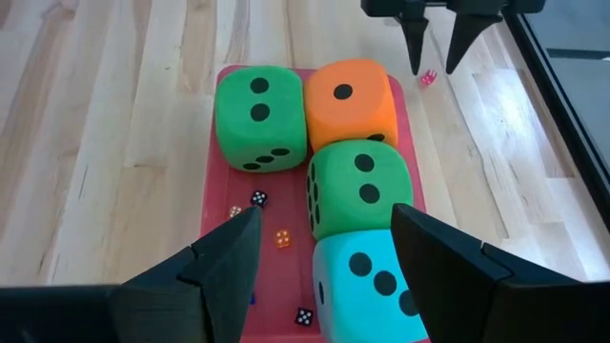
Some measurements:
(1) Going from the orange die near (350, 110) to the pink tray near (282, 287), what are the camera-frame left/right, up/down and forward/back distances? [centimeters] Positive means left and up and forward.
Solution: (6.0, -16.1, 1.8)
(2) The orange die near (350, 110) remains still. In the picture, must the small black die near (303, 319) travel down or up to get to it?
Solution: up
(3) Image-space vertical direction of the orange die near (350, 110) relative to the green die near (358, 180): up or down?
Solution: up
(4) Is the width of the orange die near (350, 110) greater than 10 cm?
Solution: no
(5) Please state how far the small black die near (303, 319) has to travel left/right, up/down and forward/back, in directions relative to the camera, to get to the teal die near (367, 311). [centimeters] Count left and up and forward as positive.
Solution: (-4.4, 3.6, -6.4)
